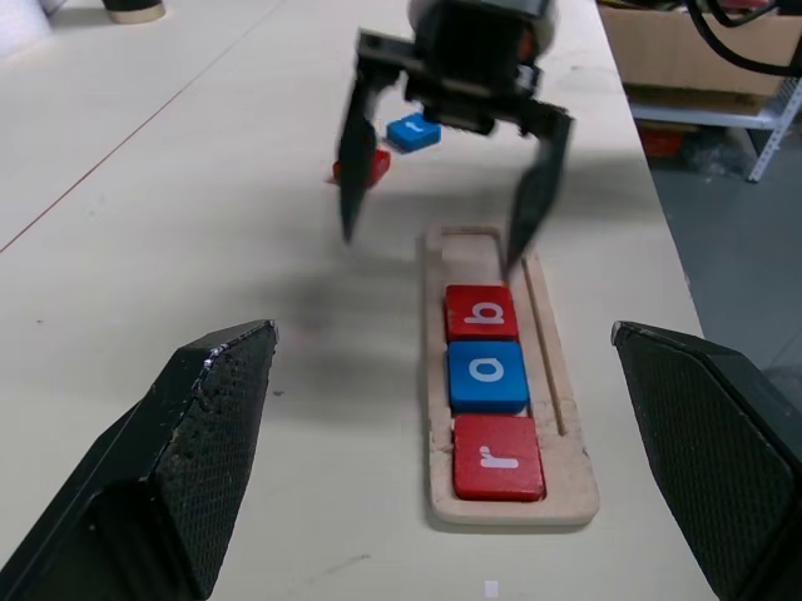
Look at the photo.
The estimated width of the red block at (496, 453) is 0.031 m.
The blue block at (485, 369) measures 0.031 m across.
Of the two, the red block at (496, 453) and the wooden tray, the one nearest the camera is the red block.
